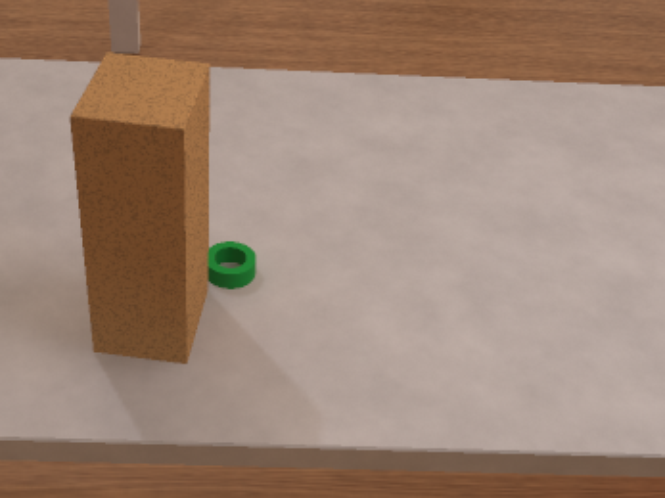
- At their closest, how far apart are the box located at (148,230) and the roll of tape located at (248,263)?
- 1.0 cm
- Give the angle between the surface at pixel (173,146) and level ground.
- 90°
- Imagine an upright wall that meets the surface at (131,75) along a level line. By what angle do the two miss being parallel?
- 90°
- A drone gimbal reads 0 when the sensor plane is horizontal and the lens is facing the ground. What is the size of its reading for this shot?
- 52°
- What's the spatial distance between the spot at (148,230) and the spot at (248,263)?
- 19.3 cm
